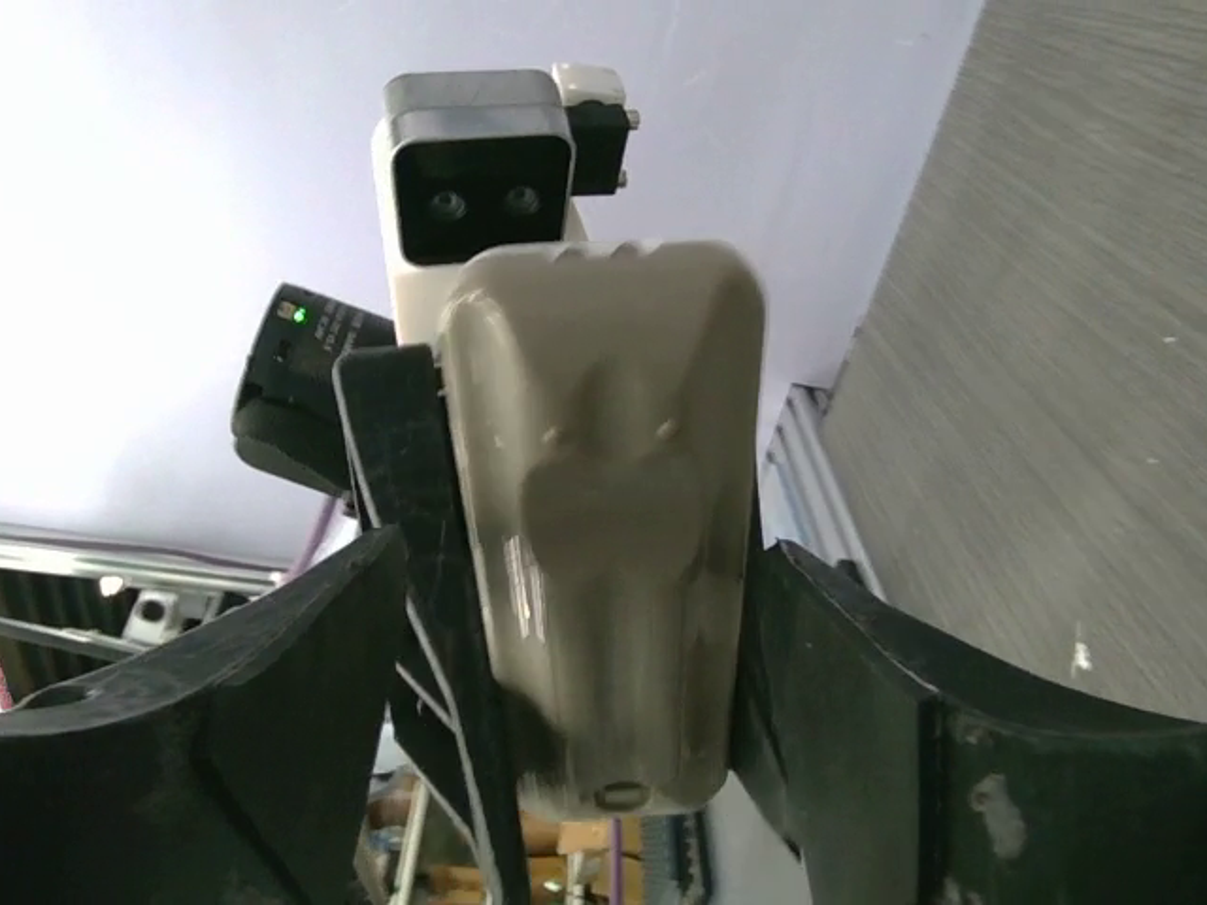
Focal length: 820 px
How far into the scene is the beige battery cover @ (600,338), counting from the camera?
12.1 cm
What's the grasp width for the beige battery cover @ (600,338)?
4.7 cm
